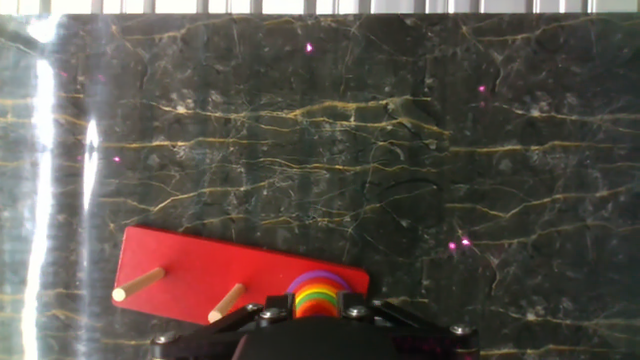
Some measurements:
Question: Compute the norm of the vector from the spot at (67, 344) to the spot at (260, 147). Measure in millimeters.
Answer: 209mm.

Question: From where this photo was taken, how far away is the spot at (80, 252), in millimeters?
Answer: 341mm.

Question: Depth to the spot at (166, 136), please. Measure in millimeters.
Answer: 336mm.

